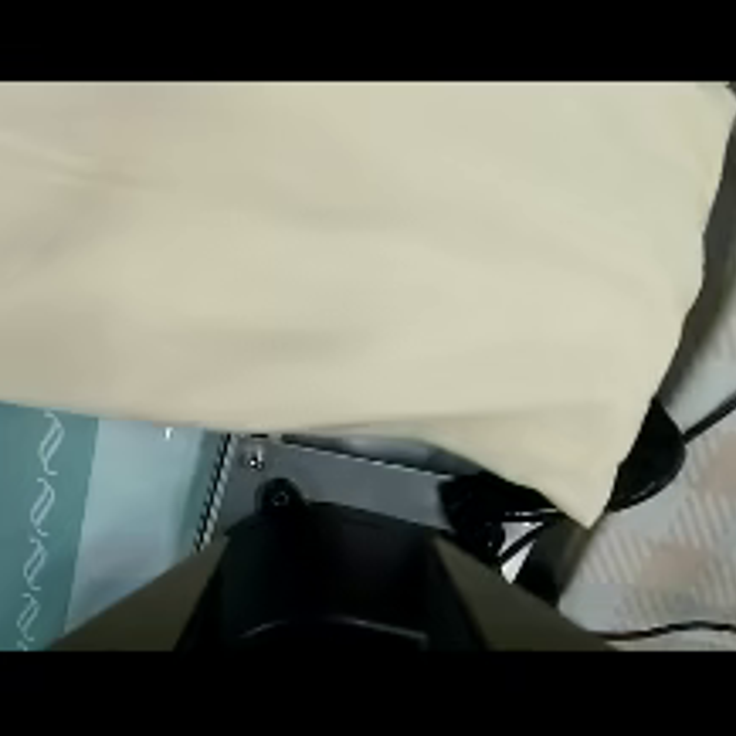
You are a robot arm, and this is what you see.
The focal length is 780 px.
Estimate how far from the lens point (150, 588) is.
Maybe 15.3cm.
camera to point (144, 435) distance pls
37.6cm.
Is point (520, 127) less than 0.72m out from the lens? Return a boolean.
true
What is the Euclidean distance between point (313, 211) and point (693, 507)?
28.6cm or so.
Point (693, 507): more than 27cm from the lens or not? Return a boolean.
true
